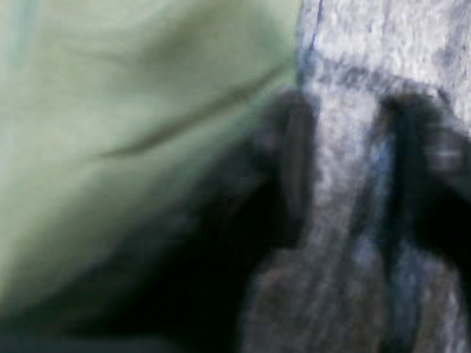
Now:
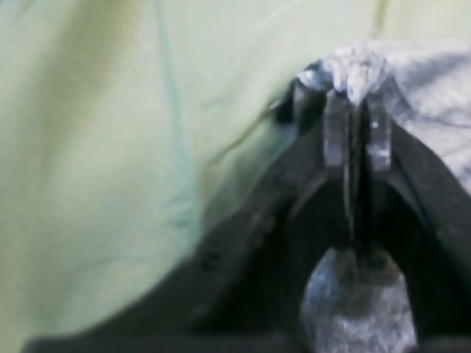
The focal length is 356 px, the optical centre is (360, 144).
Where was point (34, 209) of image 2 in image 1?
out of view
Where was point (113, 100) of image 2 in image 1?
out of view
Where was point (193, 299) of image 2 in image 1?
on the gripper
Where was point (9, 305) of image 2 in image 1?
out of view
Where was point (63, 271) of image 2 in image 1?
out of view
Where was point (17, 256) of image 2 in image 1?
out of view
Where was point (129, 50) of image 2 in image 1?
out of view
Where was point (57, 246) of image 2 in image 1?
out of view
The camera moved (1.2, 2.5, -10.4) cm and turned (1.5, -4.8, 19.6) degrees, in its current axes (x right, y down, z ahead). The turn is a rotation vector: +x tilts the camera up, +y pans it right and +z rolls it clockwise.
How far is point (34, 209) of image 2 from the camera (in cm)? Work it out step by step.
Same point in image 1: out of view, so can't triangulate
Depth: about 18.2 cm
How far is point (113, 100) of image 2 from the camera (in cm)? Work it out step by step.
Same point in image 1: out of view, so can't triangulate
Depth: about 20.3 cm
